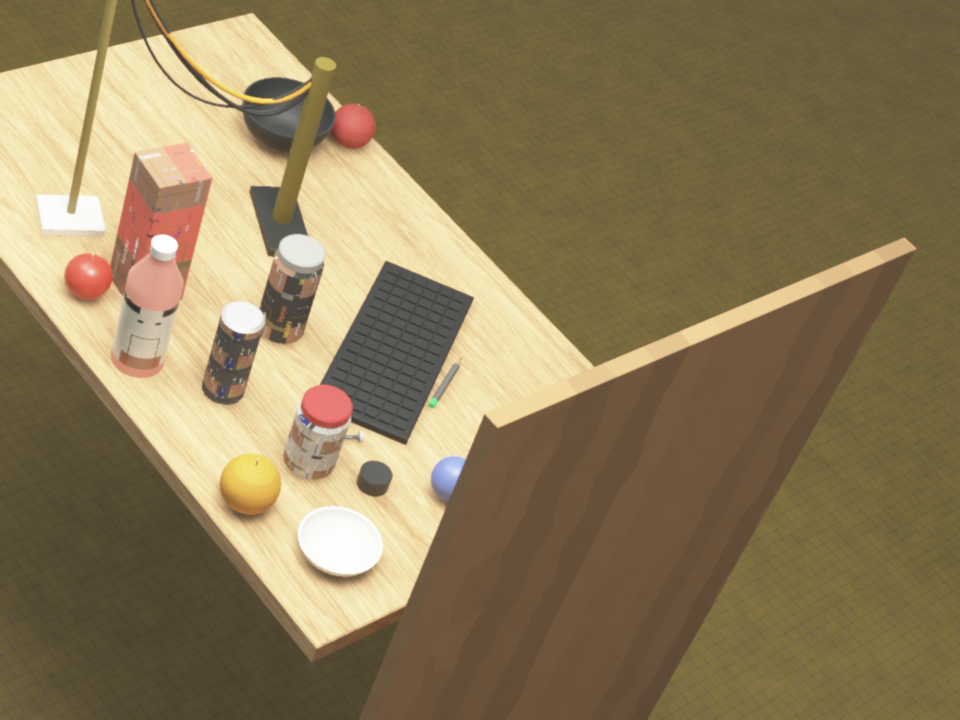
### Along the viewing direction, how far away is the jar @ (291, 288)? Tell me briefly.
2.56 m.

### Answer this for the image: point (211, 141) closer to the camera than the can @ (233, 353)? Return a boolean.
false

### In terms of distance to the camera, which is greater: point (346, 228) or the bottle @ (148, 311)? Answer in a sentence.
That's point (346, 228).

